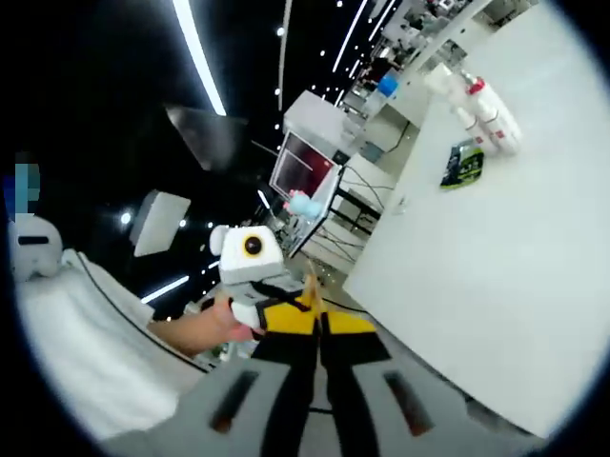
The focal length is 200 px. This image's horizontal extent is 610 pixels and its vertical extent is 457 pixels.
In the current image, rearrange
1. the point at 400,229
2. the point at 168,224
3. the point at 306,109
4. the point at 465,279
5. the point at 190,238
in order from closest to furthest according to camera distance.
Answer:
the point at 465,279 → the point at 400,229 → the point at 168,224 → the point at 190,238 → the point at 306,109

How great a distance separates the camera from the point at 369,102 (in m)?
3.014

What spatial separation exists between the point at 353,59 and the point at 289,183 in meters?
5.758

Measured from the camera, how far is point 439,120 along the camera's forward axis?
0.541m

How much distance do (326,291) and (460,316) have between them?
105.87 inches

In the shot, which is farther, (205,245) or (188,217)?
(205,245)

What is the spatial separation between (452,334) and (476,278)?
0.080 metres

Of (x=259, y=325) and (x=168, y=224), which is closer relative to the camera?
(x=259, y=325)

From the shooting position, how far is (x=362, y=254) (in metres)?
0.589

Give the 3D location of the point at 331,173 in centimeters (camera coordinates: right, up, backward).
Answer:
(4.7, 18.3, -72.6)

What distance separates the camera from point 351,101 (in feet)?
14.979

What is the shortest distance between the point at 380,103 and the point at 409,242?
331.0 centimetres

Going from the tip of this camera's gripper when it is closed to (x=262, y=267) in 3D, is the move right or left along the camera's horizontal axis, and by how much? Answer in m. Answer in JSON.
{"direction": "left", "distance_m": 0.074}

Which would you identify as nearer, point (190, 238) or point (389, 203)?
point (389, 203)

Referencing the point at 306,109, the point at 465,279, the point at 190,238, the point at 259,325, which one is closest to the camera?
the point at 259,325

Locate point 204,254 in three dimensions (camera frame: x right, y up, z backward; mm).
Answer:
(-3076, -856, -4712)

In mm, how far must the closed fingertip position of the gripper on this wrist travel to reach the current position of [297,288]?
77

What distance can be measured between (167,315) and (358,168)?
571.3cm

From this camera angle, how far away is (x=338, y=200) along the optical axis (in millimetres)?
2020

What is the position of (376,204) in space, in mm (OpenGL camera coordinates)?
(631, 207, -2129)

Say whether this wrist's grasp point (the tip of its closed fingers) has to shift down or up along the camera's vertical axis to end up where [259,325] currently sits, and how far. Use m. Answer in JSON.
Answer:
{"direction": "down", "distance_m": 0.032}

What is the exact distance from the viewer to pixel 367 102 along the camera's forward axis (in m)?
3.036

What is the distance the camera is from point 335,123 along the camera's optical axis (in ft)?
14.353

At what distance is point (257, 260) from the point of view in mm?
213

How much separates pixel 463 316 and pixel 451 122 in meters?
0.553

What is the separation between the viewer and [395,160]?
10.400 ft

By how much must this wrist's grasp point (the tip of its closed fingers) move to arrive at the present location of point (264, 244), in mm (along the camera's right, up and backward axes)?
(-73, 31, -93)
